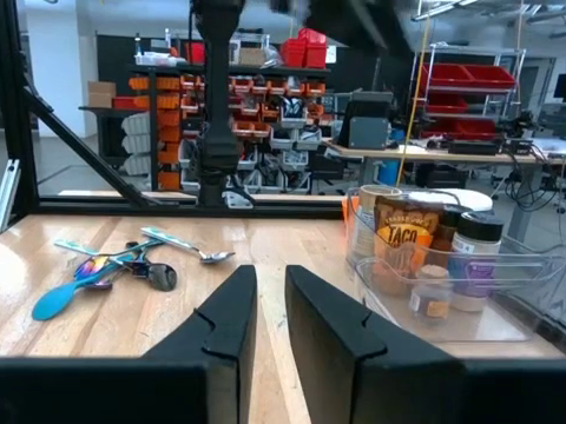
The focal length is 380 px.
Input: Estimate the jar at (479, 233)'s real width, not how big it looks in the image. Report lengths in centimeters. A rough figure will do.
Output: Best guess: 5 cm.
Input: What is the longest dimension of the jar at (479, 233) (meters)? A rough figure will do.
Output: I'd guess 0.12 m.
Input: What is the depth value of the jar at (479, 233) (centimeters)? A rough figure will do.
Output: I'd say 42 cm.
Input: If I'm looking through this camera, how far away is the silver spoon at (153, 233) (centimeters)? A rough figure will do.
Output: Estimated at 63 cm.
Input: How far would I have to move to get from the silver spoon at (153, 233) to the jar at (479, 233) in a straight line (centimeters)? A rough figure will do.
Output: 45 cm
